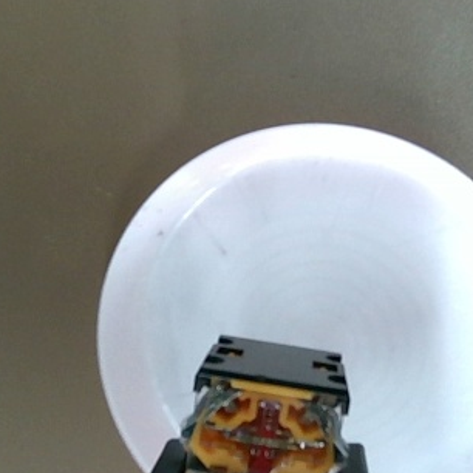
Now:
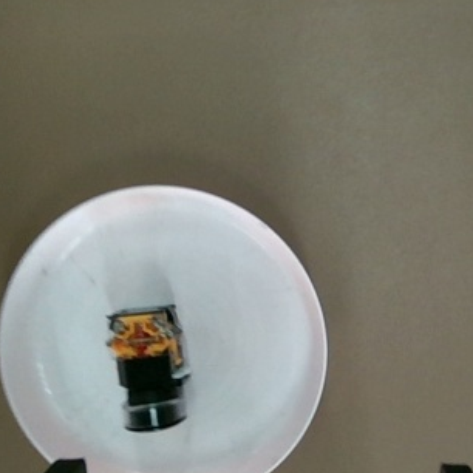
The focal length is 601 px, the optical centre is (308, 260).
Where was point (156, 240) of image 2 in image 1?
[314, 201]
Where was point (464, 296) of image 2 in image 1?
out of view
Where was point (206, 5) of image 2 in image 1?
out of view
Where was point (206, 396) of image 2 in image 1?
[363, 419]
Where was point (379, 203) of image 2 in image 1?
out of view
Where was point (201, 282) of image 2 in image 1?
[372, 264]
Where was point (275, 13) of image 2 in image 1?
out of view
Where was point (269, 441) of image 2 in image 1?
out of view
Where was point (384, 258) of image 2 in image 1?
out of view
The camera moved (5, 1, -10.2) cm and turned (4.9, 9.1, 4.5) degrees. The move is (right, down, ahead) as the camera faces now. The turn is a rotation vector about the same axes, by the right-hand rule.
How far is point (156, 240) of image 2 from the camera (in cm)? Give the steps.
Same point in image 1: (314, 201)
Lens distortion: small
Without the rotation = (314, 201) rotated by (-4.9, -9.1, -4.5) degrees = (215, 256)
Disparity in x = 215 - 156 = 59 px
Pixels from centre = 215 - 308 = -93 px
Depth = (focal length * move right - pixels from centre * move ahead) / disparity = (601 * 5 - (-93) * (-10.2)) / 59 = (3005 - 948.6) / 59 = 2056.4 / 59 = 34.9 cm
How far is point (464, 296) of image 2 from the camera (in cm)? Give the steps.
Same point in image 1: out of view, so can't triangulate
Depth by eye ~ 35.5 cm
